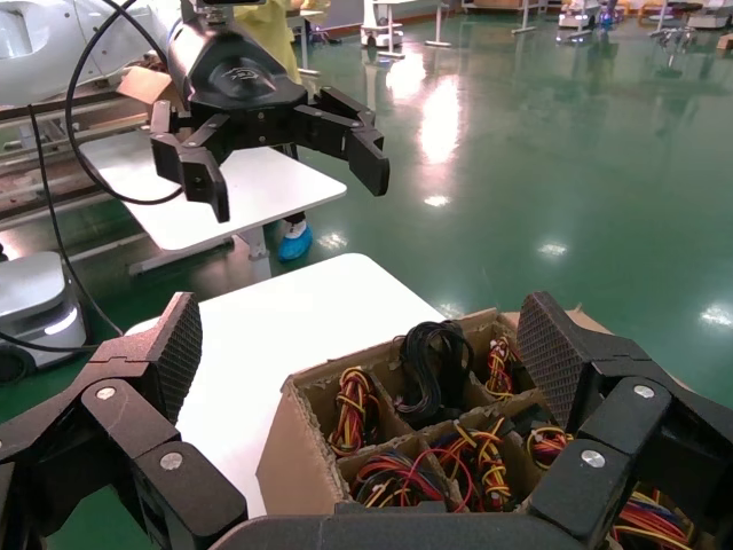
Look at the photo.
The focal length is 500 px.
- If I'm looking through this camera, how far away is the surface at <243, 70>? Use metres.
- 0.33 m
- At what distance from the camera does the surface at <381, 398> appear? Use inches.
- 19 in
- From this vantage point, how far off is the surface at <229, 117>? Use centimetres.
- 30 cm
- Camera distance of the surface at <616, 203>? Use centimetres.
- 288 cm
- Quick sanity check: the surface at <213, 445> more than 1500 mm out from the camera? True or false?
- False
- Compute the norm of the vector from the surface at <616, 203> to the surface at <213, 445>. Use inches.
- 109 in
